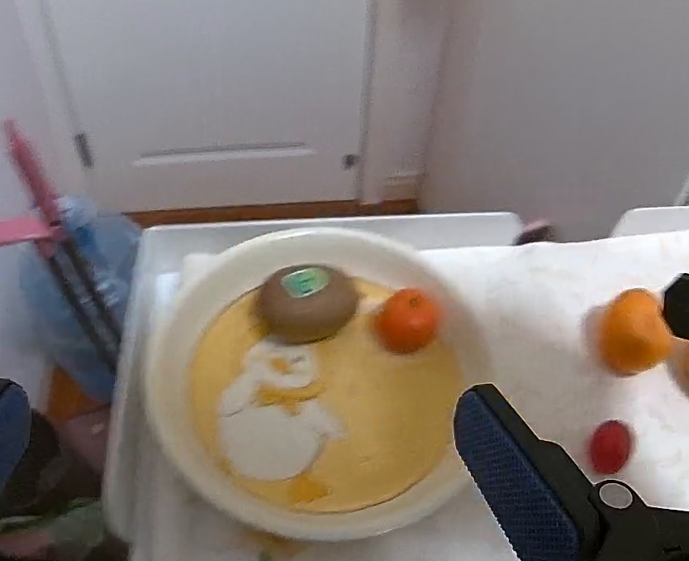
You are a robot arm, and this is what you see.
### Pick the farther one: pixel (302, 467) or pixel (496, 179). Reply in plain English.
Looks like pixel (496, 179).

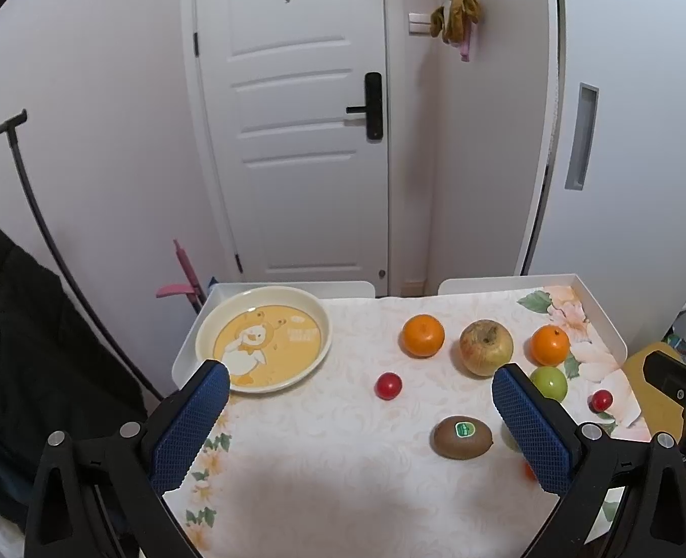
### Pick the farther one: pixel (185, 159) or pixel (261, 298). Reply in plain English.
Looks like pixel (185, 159).

